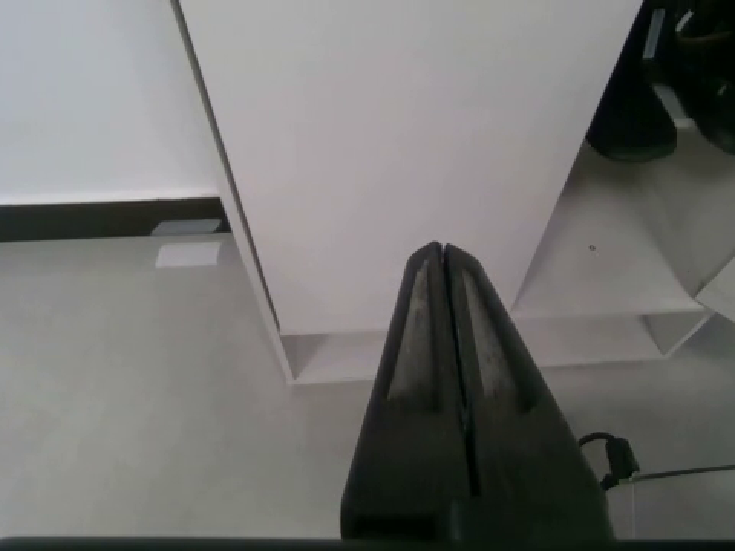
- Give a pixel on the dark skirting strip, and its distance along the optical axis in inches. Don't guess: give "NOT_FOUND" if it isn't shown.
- <51, 222>, 27.1 inches
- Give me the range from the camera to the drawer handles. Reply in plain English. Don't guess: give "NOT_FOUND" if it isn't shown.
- NOT_FOUND
